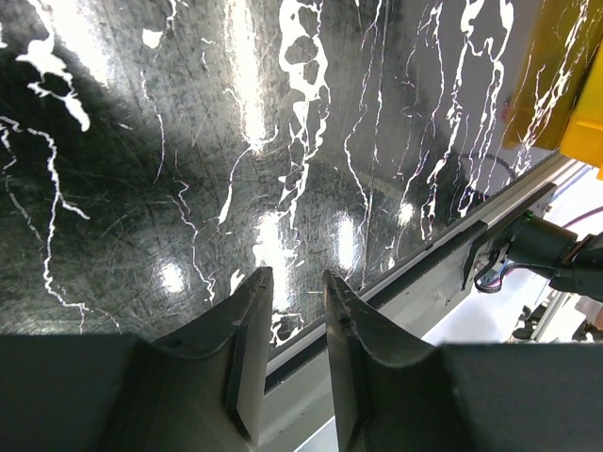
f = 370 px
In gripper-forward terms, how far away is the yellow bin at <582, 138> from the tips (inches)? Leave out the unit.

10.7

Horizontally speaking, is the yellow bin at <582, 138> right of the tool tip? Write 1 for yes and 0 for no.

1

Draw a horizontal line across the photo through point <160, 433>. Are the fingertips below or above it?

above

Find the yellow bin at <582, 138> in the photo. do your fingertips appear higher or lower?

lower

